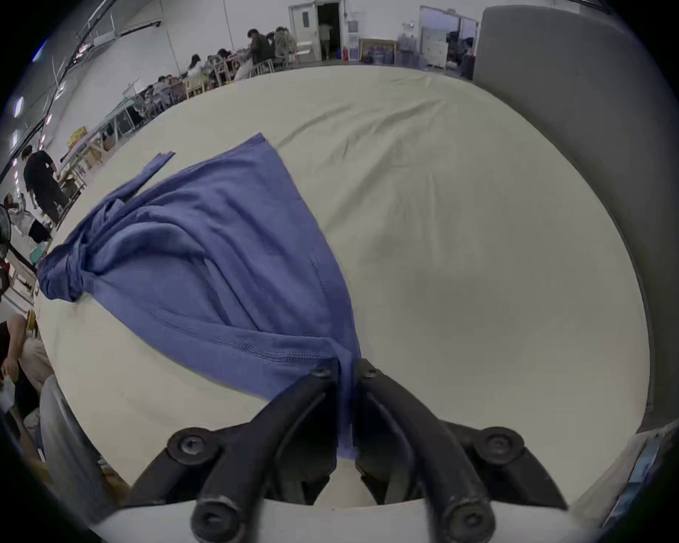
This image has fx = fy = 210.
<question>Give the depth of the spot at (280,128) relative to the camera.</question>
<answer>26.6 cm</answer>
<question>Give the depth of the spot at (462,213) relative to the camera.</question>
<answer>16.4 cm</answer>
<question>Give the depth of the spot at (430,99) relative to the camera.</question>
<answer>34.5 cm</answer>
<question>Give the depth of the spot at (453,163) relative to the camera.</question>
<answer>20.2 cm</answer>
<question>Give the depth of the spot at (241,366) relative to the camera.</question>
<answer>9.0 cm</answer>
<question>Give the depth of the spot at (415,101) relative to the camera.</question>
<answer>32.6 cm</answer>
